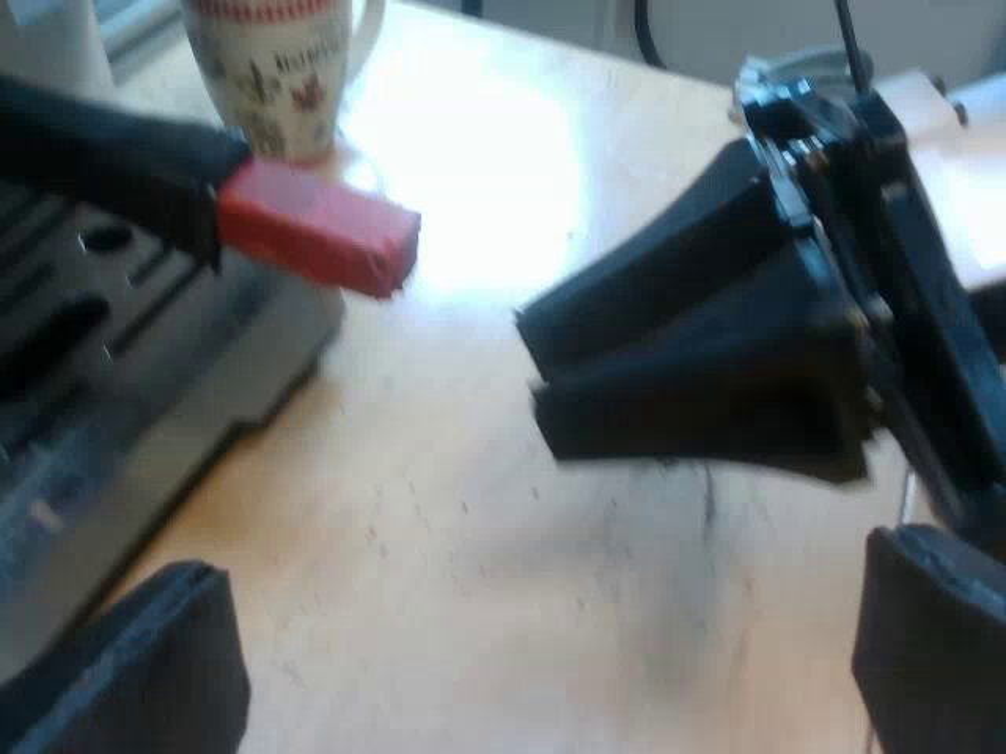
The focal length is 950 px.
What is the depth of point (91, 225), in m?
0.372
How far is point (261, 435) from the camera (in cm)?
38.1
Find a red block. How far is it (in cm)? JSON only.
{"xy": [316, 234], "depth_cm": 22.7}
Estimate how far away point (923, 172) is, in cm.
19.1
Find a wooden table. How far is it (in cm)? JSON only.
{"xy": [472, 519], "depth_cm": 36.1}
